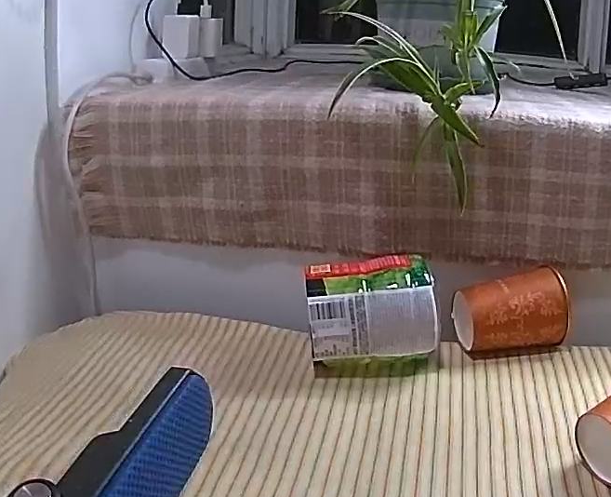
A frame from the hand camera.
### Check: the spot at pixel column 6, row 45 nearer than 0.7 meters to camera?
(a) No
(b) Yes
b

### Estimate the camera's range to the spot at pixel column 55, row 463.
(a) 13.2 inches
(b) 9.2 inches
a

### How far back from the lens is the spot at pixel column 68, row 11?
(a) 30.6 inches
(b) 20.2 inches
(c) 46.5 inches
b

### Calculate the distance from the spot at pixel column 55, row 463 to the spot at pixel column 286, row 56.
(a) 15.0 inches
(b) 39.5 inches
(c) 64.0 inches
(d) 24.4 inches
b

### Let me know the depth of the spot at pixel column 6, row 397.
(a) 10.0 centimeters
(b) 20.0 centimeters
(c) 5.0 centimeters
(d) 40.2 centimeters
d

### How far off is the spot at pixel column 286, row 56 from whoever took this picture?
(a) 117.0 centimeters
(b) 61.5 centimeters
a

